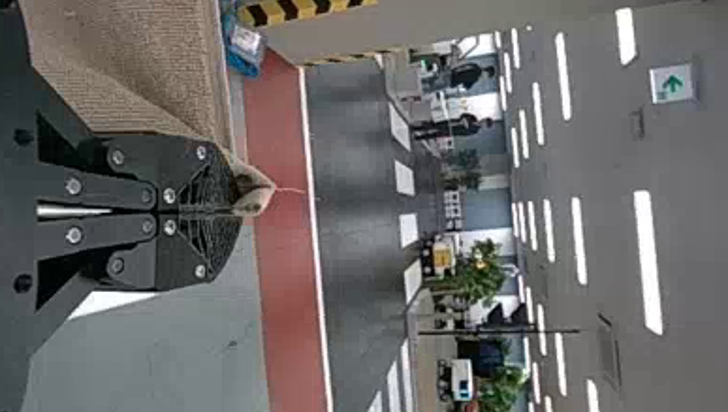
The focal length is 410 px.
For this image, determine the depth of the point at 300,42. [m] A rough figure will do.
2.7
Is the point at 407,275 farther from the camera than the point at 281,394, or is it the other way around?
point at 407,275
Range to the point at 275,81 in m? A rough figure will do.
2.8
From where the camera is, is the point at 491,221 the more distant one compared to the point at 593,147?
Yep.
